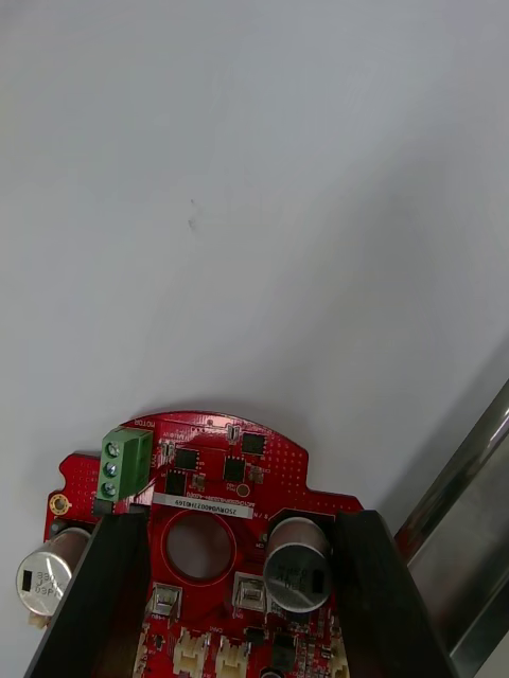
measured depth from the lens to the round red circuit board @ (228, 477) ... 12 centimeters
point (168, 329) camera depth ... 12 centimeters
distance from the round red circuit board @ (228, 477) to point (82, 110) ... 11 centimeters
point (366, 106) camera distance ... 13 centimeters
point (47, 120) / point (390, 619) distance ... 15 centimeters
